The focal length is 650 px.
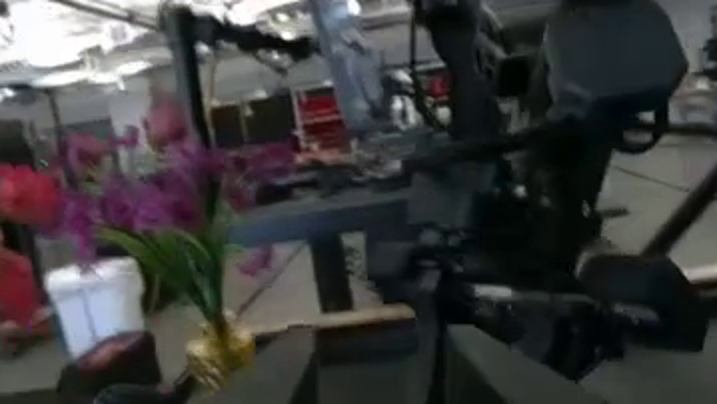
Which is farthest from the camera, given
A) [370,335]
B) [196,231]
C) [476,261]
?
[370,335]

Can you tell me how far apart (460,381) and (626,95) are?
9.61 inches

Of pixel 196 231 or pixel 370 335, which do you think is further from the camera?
pixel 370 335

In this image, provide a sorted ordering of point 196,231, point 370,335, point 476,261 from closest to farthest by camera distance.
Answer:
point 476,261, point 196,231, point 370,335

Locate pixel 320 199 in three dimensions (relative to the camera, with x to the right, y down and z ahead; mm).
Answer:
(-72, -5, 1207)

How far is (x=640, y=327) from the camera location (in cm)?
29.7

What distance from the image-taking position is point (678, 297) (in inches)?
11.12

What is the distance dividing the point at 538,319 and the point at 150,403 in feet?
1.597

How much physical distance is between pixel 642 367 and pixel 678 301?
39.2cm

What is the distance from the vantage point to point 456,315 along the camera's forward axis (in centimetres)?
36.8

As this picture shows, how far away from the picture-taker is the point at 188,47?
120.2 centimetres

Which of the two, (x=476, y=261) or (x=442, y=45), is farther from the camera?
(x=442, y=45)

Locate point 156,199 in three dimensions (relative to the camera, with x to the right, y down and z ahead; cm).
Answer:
(-17.4, -0.2, 55.1)

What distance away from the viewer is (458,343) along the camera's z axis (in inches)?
3.88

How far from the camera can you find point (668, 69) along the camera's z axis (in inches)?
11.98

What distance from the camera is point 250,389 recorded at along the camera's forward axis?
77 millimetres

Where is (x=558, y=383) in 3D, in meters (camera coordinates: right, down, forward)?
(0.025, 0.023, 0.082)

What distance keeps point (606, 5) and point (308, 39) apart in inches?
47.90

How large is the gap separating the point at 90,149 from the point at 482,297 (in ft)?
1.433

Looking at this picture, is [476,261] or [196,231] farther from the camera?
[196,231]

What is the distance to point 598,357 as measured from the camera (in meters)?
0.325

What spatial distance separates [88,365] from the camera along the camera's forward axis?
2300mm

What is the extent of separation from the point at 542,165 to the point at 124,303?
121.57 inches
